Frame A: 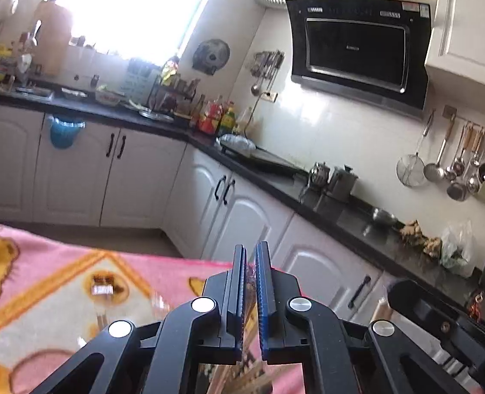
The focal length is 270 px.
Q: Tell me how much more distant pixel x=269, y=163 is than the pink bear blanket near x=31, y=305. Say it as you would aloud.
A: ninety-seven centimetres
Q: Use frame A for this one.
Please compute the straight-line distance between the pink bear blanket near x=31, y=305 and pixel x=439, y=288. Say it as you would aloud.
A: ninety-four centimetres
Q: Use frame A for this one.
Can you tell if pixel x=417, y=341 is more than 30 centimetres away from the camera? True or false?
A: true
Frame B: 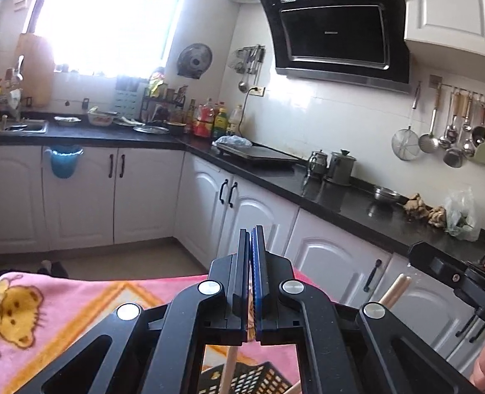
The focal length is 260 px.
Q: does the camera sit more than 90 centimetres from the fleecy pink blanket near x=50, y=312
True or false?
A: false
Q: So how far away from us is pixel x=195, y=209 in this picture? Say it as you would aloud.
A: one hundred forty-six centimetres
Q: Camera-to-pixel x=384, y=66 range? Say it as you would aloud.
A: one hundred one centimetres
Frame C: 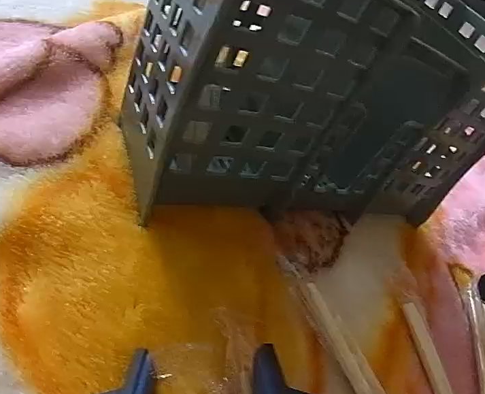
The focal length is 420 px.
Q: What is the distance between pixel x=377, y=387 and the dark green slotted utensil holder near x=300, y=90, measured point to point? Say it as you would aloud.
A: eleven centimetres
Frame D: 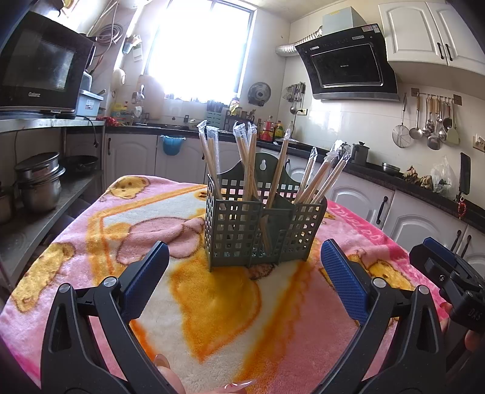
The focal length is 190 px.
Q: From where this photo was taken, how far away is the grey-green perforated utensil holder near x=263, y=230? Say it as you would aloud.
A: twenty-six centimetres
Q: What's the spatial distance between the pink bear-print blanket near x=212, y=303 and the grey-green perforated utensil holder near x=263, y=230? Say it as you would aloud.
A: twelve centimetres
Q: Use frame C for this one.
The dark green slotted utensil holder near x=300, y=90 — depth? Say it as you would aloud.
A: fourteen centimetres
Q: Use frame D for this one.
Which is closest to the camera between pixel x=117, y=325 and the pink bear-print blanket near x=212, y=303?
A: pixel x=117, y=325
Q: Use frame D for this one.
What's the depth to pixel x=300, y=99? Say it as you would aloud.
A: one hundred eighty-one centimetres
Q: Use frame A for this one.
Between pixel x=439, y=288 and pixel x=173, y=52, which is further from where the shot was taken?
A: pixel x=173, y=52
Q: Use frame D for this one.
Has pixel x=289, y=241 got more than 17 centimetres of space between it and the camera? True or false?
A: true
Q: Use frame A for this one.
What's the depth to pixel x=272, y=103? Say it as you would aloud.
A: one hundred eighty-one centimetres
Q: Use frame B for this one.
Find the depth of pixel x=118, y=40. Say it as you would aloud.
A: one hundred forty-four centimetres
